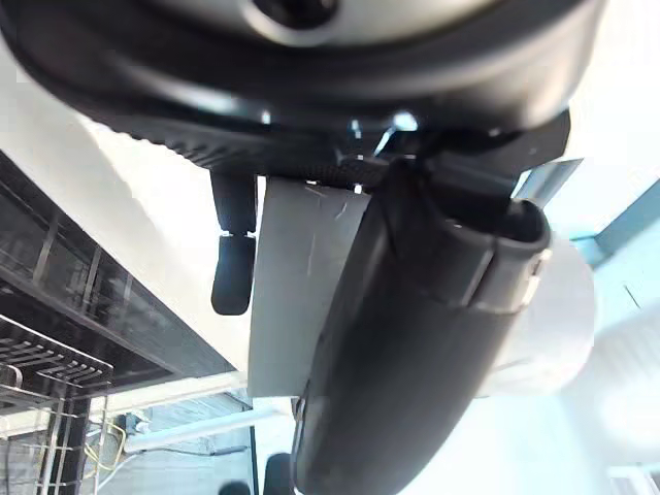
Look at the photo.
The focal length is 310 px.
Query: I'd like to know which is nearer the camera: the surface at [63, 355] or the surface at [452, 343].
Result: The surface at [452, 343]
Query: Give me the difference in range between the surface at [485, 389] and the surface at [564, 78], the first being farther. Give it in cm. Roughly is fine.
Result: 6 cm
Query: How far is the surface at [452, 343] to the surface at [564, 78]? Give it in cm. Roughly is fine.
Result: 5 cm
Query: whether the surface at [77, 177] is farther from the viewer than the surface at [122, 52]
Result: Yes
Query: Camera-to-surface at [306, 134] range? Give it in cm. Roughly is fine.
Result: 5 cm
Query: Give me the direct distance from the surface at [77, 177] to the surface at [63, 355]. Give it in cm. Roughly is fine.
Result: 41 cm
